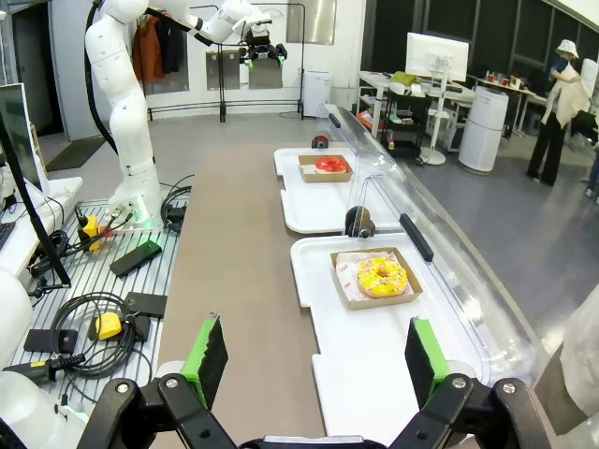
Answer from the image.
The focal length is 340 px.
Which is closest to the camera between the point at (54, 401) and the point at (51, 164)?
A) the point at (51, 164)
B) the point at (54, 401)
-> B
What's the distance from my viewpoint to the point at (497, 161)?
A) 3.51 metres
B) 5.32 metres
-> A
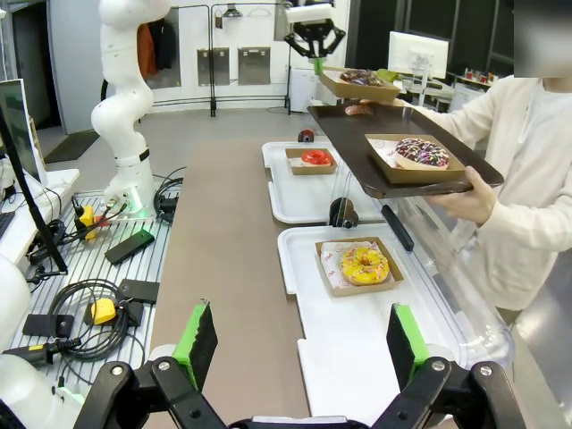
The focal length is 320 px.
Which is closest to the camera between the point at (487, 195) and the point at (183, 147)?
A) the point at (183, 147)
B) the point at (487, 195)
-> B
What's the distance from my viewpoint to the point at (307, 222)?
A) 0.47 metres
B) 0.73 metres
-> B
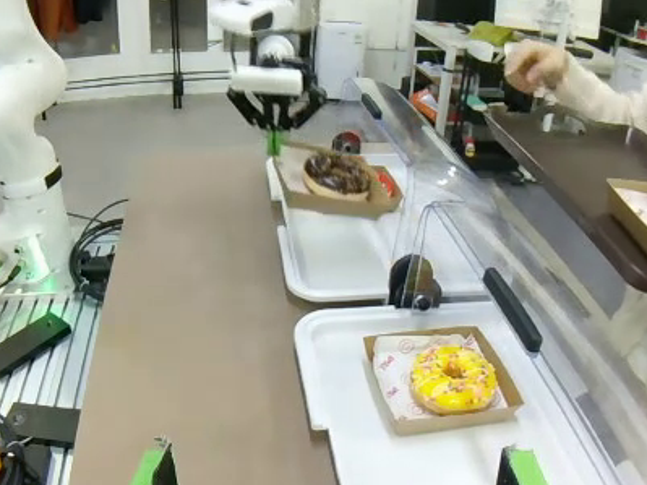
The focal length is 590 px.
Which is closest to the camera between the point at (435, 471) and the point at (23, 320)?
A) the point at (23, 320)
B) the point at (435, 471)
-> B
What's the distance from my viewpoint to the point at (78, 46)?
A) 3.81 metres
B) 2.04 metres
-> A
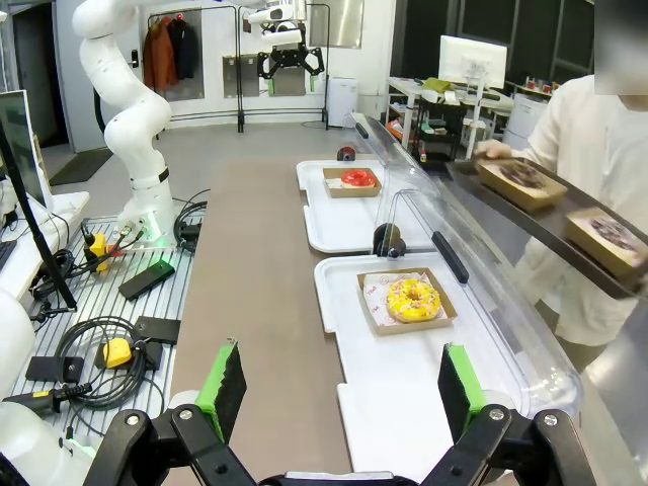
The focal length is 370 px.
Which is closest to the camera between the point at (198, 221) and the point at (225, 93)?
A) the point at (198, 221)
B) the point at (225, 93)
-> A
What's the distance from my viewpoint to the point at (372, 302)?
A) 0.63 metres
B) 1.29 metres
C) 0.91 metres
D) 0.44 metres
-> A
